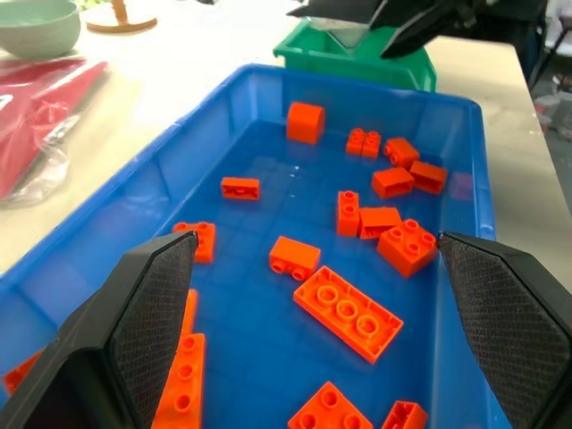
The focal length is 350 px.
Query: The point at 519,402 and the point at 149,215: how much farther off is the second one (mm)? Answer in a sentence.
Result: The additional distance from the camera to the point at 149,215, beyond the point at 519,402, is 182 mm.
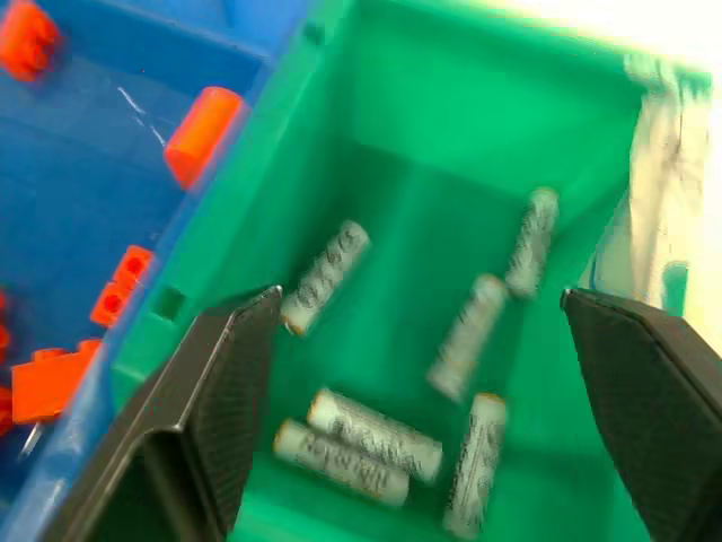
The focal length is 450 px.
Query: The point at 534,42 and the point at 130,151: how much farther off is the second one (mm)? Answer in a sentence.
Result: The additional distance from the camera to the point at 130,151, beyond the point at 534,42, is 56 mm.
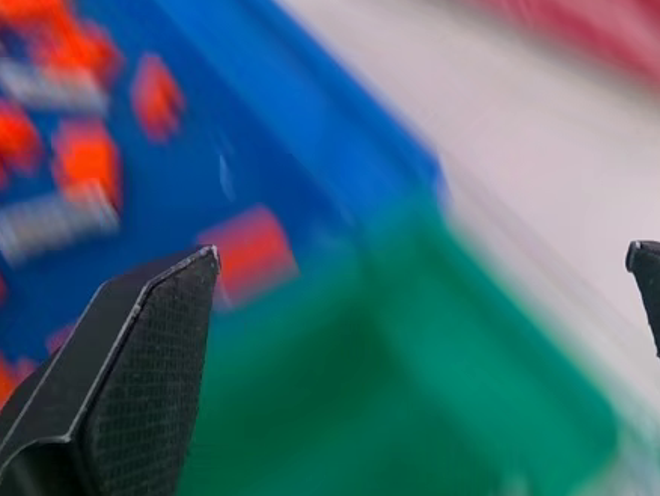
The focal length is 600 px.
Query: The point at 201,291 and the point at 544,3: how much farther off is the second one (mm)? Answer in a sentence.
Result: The additional distance from the camera to the point at 544,3, beyond the point at 201,291, is 292 mm.
